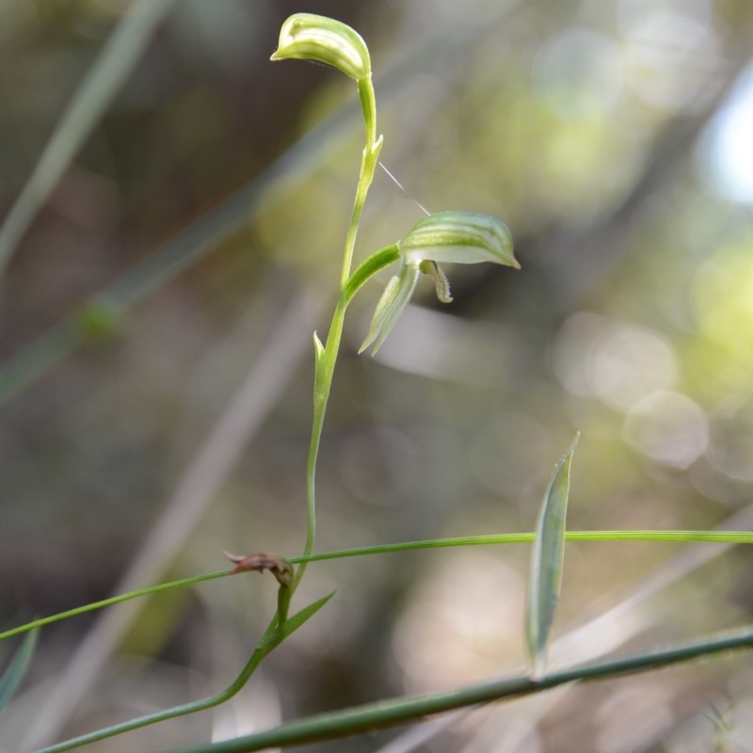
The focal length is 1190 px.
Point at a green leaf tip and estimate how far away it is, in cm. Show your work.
Location: (548, 562)
Edges: (533, 673), (576, 434)
Span in the image = √((576 - 533)² + (673 - 434)²) = 243 px
Real span ≈ 2.8 cm
Distance from the camera = focal length · real span / span in the image = 1190 · 2.8 / 243 = 13.7 cm
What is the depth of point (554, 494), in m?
0.144
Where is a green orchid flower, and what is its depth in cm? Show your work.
Location: (427, 259)
Edges: (360, 347), (497, 219)
Span in the image = √((497 - 360)² + (347 - 219)²) = 187 px
Real span ≈ 2.5 cm
Distance from the camera = focal length · real span / span in the image = 1190 · 2.5 / 187 = 15.9 cm
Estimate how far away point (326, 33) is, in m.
0.163
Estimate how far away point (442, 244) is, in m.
0.160
